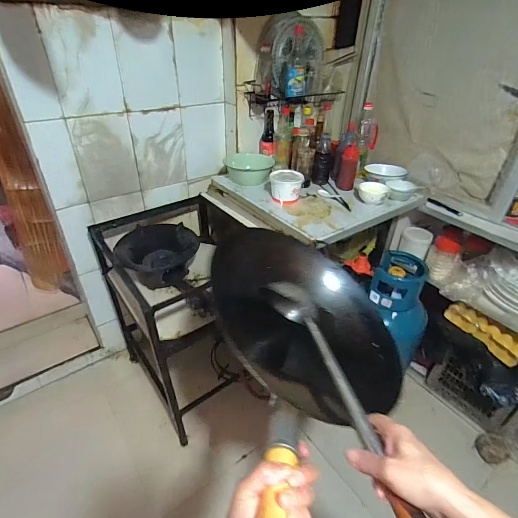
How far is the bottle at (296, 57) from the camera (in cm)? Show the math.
Opposite edges: (298, 24), (295, 98)
Actual size ≈ 27.4 cm
Apparent size = √((298 - 295)² + (98 - 24)²) = 74 px
Focal length ≈ 330 px
Distance from the camera = focal length · actual size / apparent size = 330 · 27.4 / 74 = 122.2 cm
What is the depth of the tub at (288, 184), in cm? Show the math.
Opposite edges: (269, 181), (304, 181)
Actual size ≈ 12.8 cm
Apparent size = 304 - 269 = 35 px
Distance from the camera = focal length · actual size / apparent size = 330 · 12.8 / 35 = 120.7 cm
